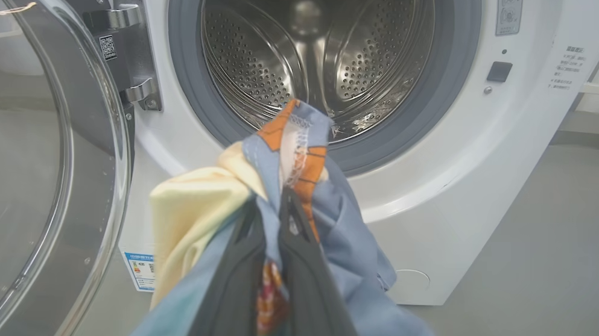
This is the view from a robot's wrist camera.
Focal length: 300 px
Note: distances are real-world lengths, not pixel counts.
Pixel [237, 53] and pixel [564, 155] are 1310 millimetres apart.
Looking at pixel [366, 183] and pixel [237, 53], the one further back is pixel [237, 53].
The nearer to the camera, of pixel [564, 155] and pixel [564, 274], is pixel [564, 274].
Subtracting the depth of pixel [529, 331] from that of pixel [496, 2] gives -295 millimetres.
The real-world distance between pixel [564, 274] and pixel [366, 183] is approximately 617 millimetres.
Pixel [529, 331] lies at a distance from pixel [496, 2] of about 600 millimetres.
